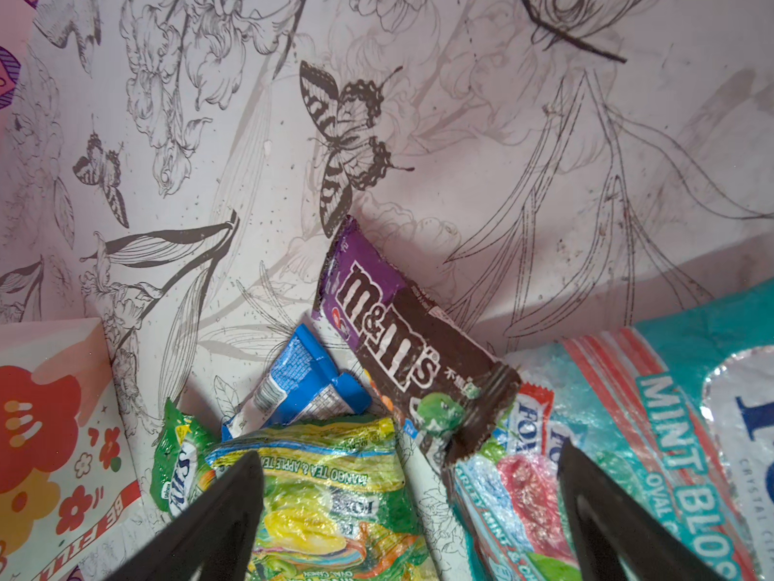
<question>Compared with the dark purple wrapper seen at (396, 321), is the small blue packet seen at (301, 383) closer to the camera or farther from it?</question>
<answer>farther</answer>
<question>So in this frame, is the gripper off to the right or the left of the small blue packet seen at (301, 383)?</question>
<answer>right</answer>
